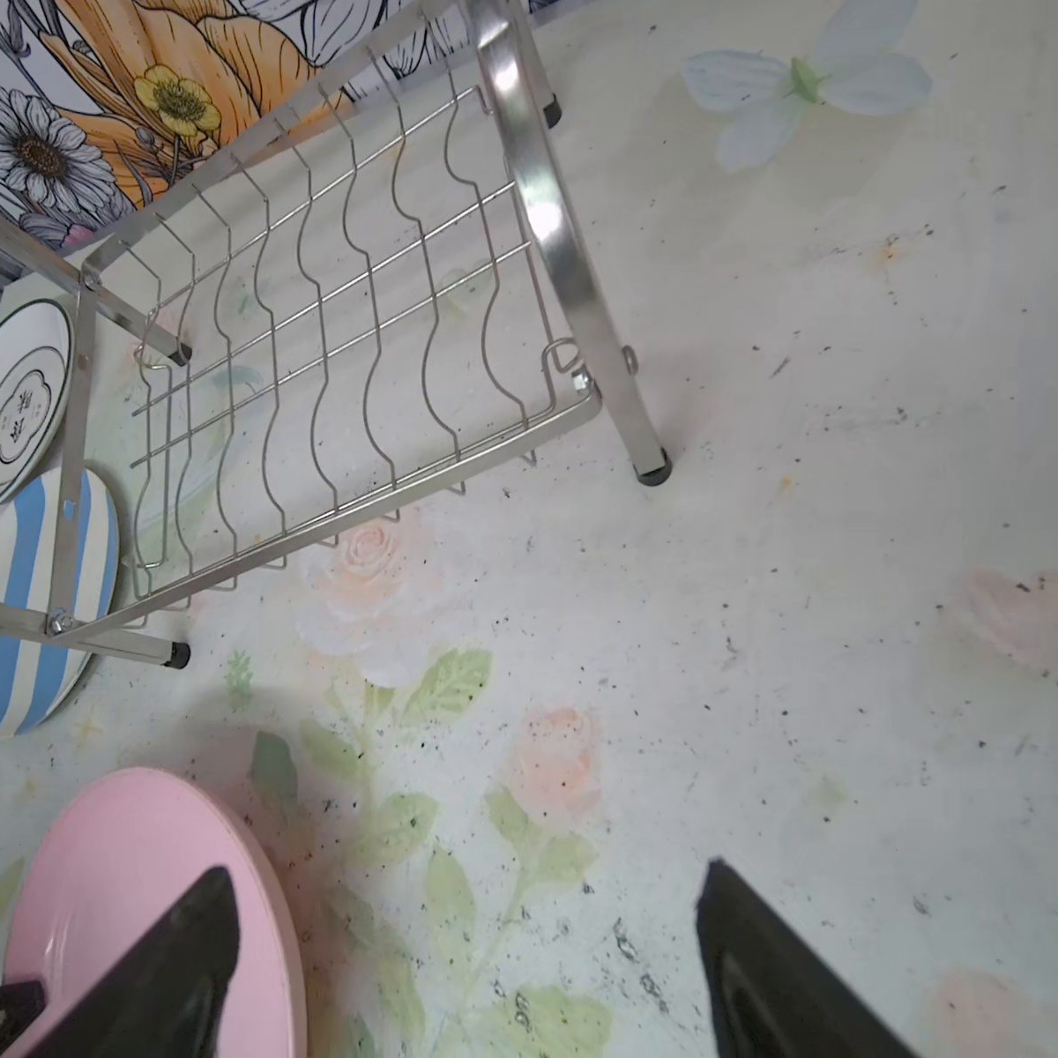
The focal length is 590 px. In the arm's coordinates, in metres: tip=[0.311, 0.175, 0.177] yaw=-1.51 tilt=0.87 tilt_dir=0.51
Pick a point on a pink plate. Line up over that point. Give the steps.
Pink plate: pixel (144, 831)
Where the gripper would land: (659, 808)
Gap right in the picture: about -0.245 m
Gap up in the picture: about -0.019 m
Picture right, in the arm's axes = (cos(yaw), sin(yaw)) = (cos(-1.51), sin(-1.51)) = (0.061, -0.998)
Picture up, in the arm's axes = (-sin(yaw), cos(yaw)) = (0.998, 0.061)
Move = gap right * picture right + gap up * picture up = -0.245 * (0.061, -0.998) + (-0.019) * (0.998, 0.061) = (-0.034, 0.243) m
New position = tip + move = (0.311, 0.175) + (-0.034, 0.243) = (0.277, 0.418) m
Length of the move = sqrt((-0.034)^2 + 0.243^2) = 0.245 m
Lined up already (within 0.02 m)? 0.245 >= 0.02, so no
